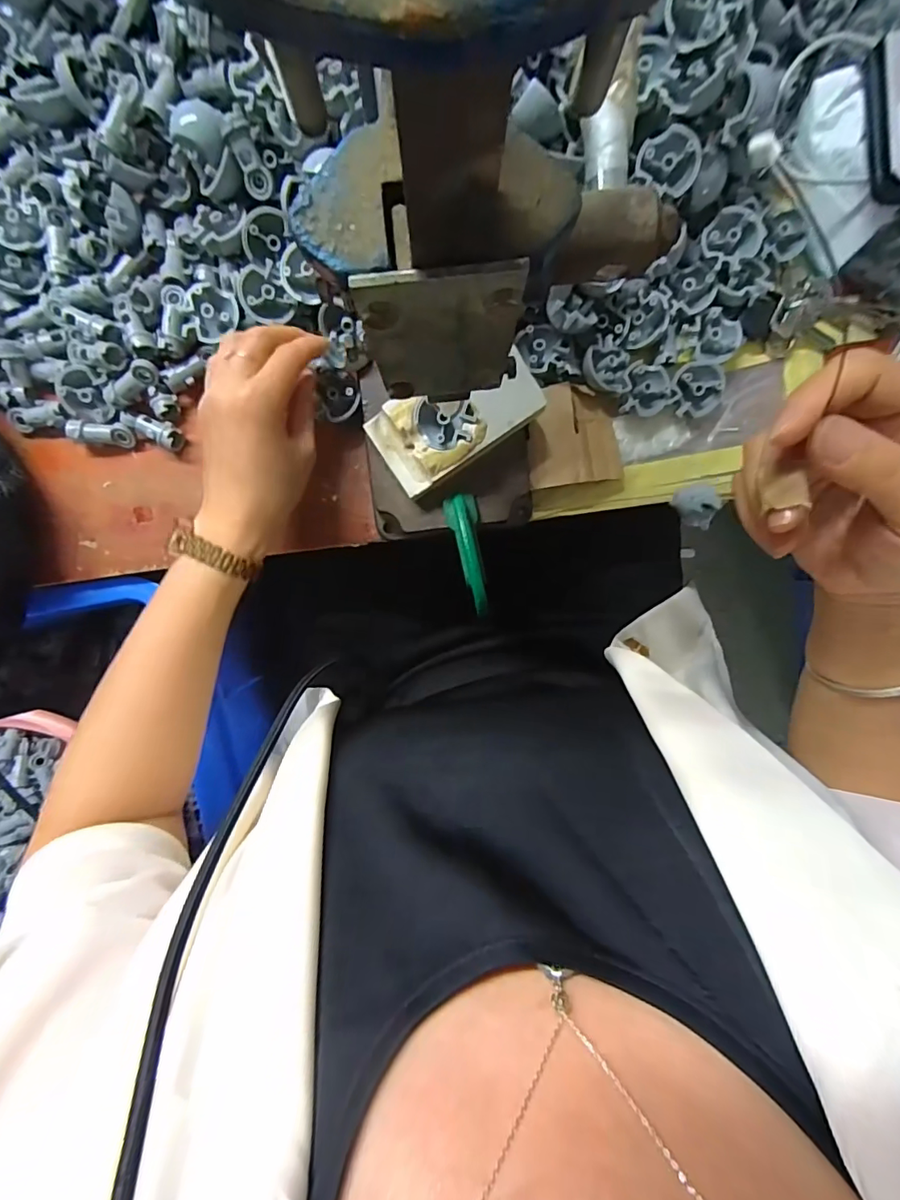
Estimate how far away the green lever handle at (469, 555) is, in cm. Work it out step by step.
Opposite edges: (457, 494), (479, 616)
Actual span ≈ 8.4 cm
Apparent span = √((479 − 457)² + (616 − 494)²) = 124 px
Focal length ≈ 490 px
Distance from the camera = focal length × actual span ÷ apparent span = 490 × 8.4 ÷ 124 = 33.2 cm
